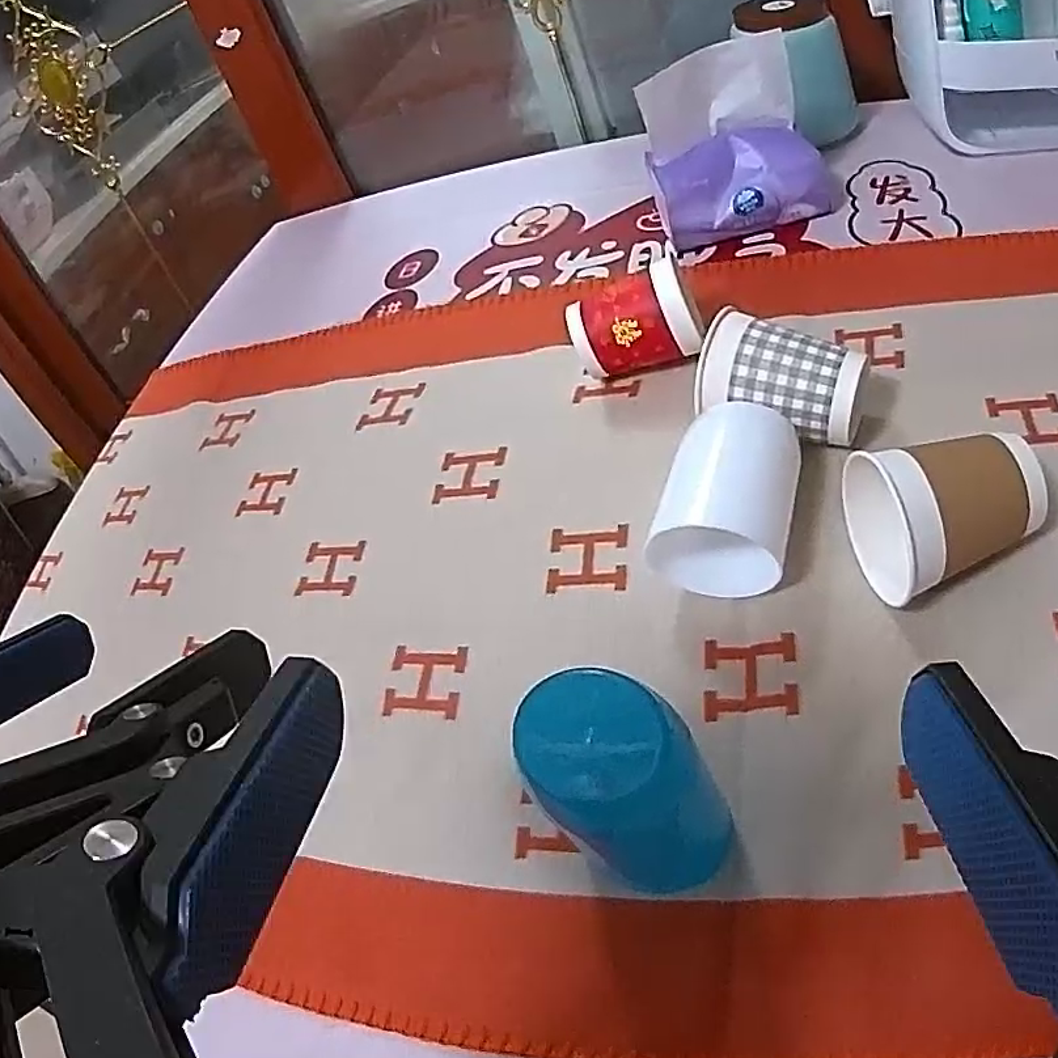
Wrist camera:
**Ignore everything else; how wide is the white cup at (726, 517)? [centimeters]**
6.5

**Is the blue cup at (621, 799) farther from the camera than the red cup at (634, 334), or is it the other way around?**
red cup

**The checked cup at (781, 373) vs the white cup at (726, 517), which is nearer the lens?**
white cup

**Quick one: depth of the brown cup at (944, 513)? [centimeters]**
33.8

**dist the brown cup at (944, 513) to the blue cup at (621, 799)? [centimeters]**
19.2

